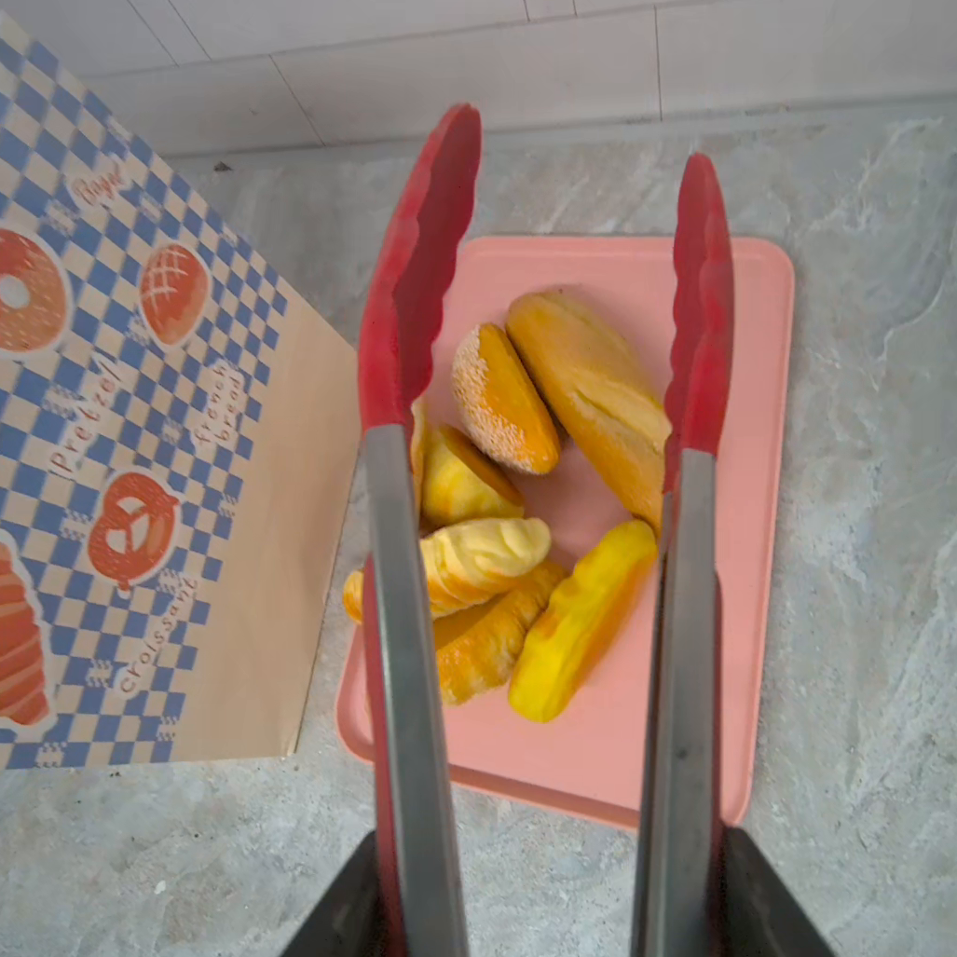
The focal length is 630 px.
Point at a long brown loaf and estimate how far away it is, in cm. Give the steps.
Pixel: (575, 352)
Edges: (564, 428), (648, 378)
Apparent size = √((648 − 564)² + (428 − 378)²) = 98 px
Actual size ≈ 6.1 cm
Depth = focal length × actual size ÷ apparent size = 630 × 6.1 ÷ 98 = 39.2 cm
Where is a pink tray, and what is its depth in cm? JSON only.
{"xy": [568, 763], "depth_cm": 38.5}
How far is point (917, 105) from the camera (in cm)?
47.0
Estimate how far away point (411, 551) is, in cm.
10.1
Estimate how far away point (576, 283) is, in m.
0.484
